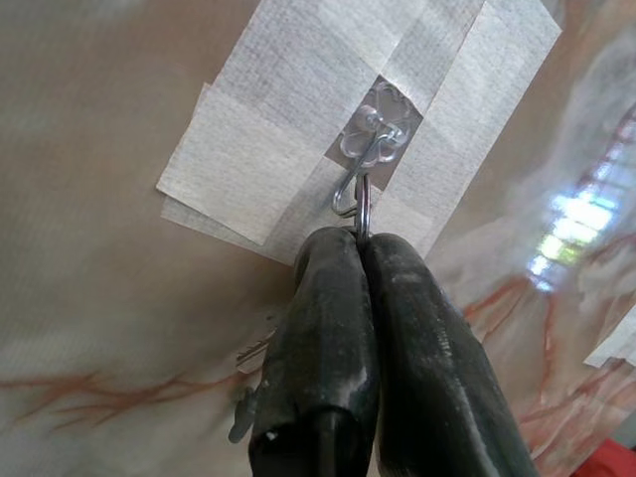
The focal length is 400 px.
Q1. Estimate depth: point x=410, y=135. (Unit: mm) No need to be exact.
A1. 106 mm

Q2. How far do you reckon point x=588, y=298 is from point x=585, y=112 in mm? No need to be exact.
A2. 125 mm

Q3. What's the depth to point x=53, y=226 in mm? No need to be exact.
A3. 78 mm

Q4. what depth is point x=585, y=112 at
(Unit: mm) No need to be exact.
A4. 131 mm

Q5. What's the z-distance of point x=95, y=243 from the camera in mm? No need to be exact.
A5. 84 mm

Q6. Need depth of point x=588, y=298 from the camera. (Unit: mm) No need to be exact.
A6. 212 mm

